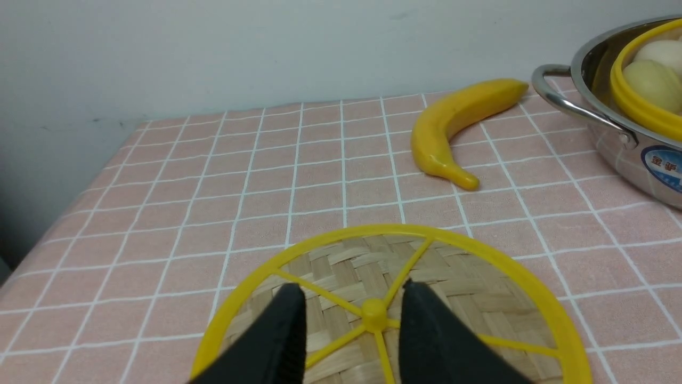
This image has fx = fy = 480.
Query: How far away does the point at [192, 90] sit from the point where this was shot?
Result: Roughly 54.3 cm.
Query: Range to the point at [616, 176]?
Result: Roughly 38.7 cm.
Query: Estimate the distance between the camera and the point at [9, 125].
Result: Roughly 56.4 cm.
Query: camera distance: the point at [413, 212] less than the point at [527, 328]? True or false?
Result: False.
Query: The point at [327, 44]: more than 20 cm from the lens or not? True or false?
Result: True.
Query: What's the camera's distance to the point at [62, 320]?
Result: Roughly 33.0 cm.
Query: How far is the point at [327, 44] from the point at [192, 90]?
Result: Roughly 16.3 cm.
